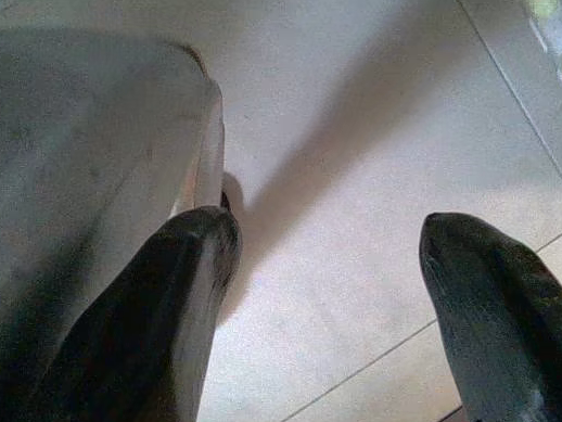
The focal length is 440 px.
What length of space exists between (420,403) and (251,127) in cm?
43.9

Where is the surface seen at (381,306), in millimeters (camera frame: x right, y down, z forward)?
(135, 128, 594)

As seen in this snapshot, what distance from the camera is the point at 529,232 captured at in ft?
1.935

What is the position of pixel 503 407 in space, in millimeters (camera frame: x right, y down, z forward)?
(33, 29, 65)

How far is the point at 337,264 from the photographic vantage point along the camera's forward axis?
0.581m

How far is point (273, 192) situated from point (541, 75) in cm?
38.4

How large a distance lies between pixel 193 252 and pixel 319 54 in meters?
0.502

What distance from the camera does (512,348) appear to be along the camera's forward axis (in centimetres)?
6.2

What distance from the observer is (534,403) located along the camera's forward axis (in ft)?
0.189

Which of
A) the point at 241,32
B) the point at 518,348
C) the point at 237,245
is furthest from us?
the point at 241,32

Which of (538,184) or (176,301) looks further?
(538,184)

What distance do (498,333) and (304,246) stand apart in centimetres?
50.9

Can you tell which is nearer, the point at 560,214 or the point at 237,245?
the point at 237,245

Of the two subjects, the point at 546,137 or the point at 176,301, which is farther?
the point at 546,137

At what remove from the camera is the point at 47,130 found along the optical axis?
0.296ft

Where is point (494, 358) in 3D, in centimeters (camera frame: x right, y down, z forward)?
(3.2, 2.2, 6.7)

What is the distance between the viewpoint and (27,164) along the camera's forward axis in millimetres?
86

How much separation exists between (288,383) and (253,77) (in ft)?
1.313

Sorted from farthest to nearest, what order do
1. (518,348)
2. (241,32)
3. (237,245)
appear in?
(241,32) → (237,245) → (518,348)

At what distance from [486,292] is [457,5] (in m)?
0.569

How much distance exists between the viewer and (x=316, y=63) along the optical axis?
20.95 inches

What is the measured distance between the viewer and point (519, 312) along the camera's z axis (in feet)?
0.206

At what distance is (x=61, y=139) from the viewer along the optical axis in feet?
0.296
